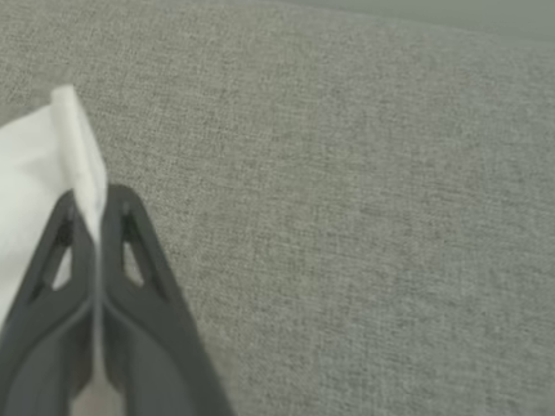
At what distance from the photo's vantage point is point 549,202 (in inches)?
9.39

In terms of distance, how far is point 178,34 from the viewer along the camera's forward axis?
0.247m

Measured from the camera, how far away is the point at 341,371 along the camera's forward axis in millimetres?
187

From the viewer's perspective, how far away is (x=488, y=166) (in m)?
0.241

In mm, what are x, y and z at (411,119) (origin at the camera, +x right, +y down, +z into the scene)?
(45, -32, 246)

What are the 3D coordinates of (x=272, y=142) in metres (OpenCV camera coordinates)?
(-0.002, -0.022, 0.224)

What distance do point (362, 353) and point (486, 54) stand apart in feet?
0.466

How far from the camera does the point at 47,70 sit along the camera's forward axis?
0.220 m

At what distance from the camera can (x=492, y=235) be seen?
225mm

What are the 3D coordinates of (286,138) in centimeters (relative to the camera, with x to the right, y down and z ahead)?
(0.3, -2.4, 22.6)

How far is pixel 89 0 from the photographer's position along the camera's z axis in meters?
0.247

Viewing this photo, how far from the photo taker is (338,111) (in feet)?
0.789

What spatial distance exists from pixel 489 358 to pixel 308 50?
0.405 feet

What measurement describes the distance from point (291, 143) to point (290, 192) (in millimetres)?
21

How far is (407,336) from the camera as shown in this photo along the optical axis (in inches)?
7.78
